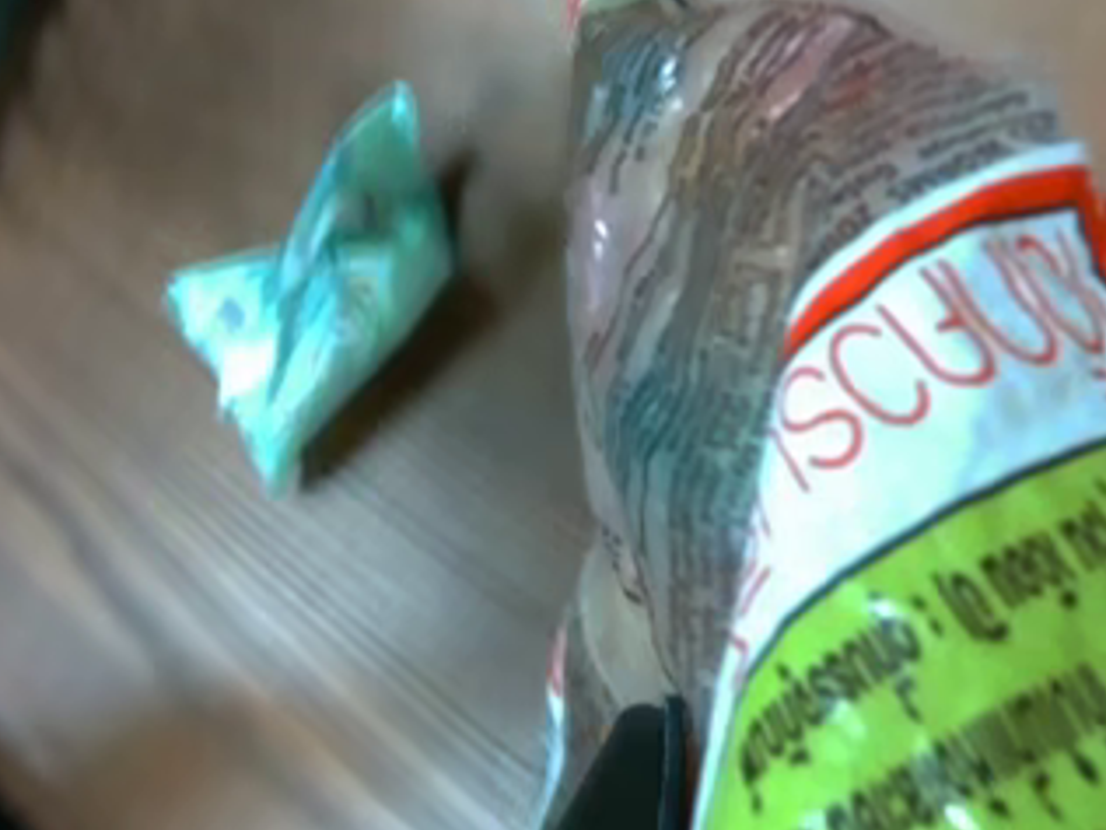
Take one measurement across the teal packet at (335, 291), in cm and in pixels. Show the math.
Actual size ~ 10.0 cm
Opposite edges: (217, 398), (438, 200)
Size in pixels = sqrt((438 - 217)**2 + (398 - 200)**2) = 297 px
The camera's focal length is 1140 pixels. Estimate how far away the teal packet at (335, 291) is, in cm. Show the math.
Distance from the camera = focal length * actual size / size in pixels = 1140 * 10.0 / 297 = 38.4 cm
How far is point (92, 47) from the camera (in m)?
0.47
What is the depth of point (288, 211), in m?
0.41
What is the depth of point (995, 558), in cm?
6.3
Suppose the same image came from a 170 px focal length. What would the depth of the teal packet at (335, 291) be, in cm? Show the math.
Distance from the camera = focal length * actual size / size in pixels = 170 * 10.0 / 297 = 5.7 cm
